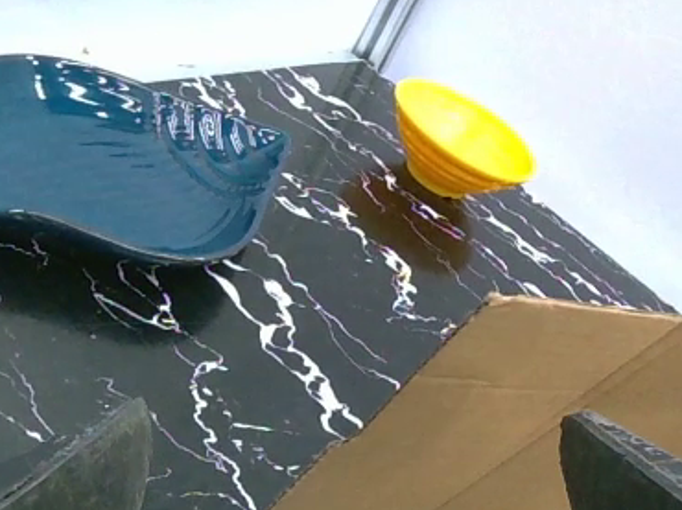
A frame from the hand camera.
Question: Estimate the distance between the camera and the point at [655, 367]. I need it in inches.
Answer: 6.7

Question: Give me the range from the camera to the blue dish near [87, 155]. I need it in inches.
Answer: 15.3

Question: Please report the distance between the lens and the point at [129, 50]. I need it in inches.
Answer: 20.3

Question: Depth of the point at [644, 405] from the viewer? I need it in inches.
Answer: 7.1

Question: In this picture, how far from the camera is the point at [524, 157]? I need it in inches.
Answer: 23.0

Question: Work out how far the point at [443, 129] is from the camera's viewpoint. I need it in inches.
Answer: 23.2

